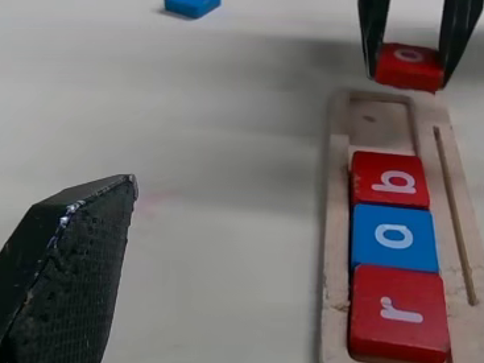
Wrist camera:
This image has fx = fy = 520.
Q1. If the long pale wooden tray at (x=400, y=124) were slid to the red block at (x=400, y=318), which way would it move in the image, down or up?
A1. Down

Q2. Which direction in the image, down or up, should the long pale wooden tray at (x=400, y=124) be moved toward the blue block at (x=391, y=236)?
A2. Down

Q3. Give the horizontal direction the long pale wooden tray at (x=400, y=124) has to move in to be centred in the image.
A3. Left

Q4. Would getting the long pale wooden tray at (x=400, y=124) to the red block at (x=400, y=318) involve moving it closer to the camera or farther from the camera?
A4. Closer

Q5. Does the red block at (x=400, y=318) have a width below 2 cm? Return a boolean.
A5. False

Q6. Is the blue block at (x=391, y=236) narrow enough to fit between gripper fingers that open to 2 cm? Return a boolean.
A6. False

